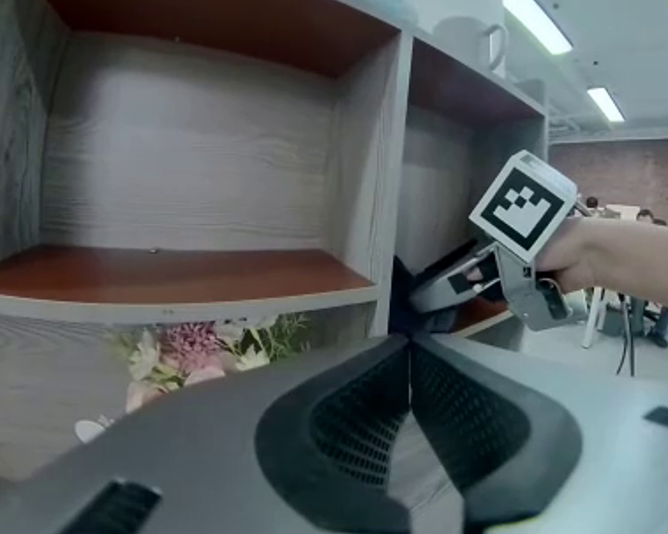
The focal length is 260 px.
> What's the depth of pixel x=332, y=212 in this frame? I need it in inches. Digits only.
11.1
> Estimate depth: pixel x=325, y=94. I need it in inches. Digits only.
10.4
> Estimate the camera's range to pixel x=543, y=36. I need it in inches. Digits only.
40.1
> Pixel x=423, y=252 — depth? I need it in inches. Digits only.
15.1
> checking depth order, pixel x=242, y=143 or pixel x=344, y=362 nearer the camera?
pixel x=344, y=362
